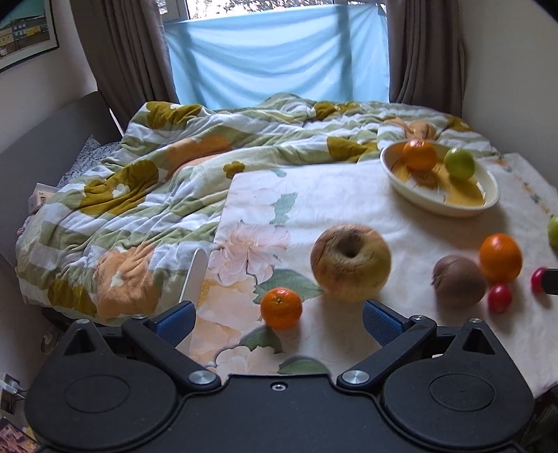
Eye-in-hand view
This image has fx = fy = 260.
> Please identify which of the spot at (307, 240) and the spot at (202, 416) is nearest the camera.
the spot at (202, 416)
> I want the one farther from the camera, the spot at (280, 329) or the spot at (183, 214).
the spot at (183, 214)
> Checking: how far is the spot at (310, 108) from my camera right now?
approx. 107.5 cm
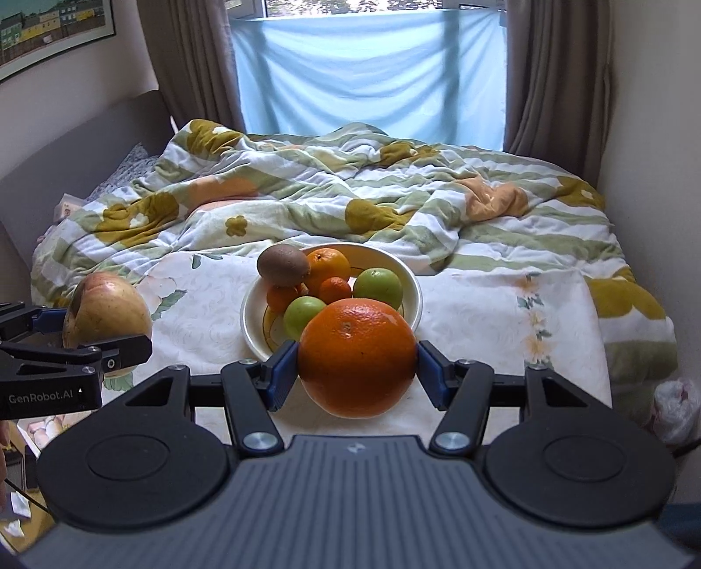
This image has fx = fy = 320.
> Please identify which of the spot at (287, 525) and the spot at (443, 32) is nearest the camera.
the spot at (287, 525)
> I want the one farther from the camera, the spot at (185, 48) or the spot at (480, 197).
the spot at (185, 48)
> Checking: how far is the spot at (370, 66) from my camera right now?
approx. 125.8 cm
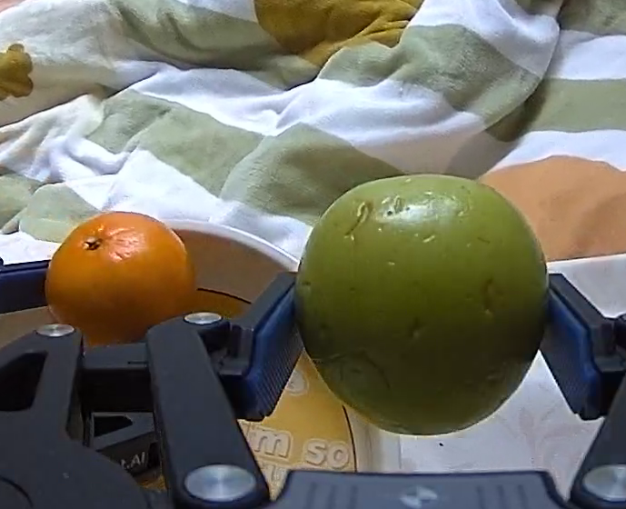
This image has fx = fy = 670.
> Please identify which of the spot at (233, 204) and the spot at (193, 332) is nearest the camera.
the spot at (193, 332)
> I want the one farther from the camera, the spot at (49, 275) or the spot at (50, 371).
the spot at (49, 275)
> Checking: how far is the spot at (213, 134) from my camera right now?
approx. 58.3 cm
